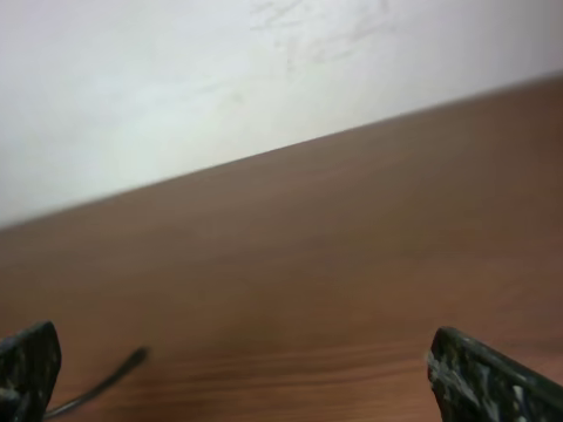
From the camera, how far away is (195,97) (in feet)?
1.885

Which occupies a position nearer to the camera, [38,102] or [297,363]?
[297,363]

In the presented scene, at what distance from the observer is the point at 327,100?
582 mm

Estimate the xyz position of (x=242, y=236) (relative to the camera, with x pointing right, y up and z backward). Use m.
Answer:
(-0.046, -0.029, -0.441)

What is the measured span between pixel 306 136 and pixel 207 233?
0.245 metres

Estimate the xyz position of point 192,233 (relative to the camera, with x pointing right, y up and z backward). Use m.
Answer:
(-0.113, -0.029, -0.477)

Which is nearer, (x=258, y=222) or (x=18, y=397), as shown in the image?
(x=18, y=397)

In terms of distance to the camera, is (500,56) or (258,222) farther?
(500,56)

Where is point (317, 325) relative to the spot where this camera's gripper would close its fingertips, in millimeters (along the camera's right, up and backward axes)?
(37, -56, -212)

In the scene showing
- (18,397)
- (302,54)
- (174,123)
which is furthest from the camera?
(174,123)

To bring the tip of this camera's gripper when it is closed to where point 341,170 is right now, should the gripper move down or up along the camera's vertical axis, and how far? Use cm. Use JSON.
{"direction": "up", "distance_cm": 8.7}

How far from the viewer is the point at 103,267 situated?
1.531ft

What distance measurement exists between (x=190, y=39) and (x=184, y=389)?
45.7 cm

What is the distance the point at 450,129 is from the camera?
0.511 metres

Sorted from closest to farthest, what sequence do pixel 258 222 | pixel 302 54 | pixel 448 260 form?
pixel 448 260 < pixel 258 222 < pixel 302 54

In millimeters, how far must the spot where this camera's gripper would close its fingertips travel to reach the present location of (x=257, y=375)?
208

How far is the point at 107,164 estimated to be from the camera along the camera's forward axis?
0.634 metres

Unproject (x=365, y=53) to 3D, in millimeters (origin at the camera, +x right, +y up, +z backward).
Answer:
(117, 222, -546)

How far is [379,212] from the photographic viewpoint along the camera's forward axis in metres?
0.406

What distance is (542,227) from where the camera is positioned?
1.082 feet

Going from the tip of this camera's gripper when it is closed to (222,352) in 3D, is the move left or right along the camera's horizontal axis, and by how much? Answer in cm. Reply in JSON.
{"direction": "left", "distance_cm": 4.0}

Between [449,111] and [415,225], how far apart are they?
25.9cm

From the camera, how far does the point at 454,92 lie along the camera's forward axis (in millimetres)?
580

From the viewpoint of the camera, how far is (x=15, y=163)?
0.630 meters

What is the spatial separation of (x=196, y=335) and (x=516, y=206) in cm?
30.7

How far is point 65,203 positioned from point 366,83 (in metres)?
0.565

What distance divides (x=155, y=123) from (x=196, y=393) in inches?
17.36
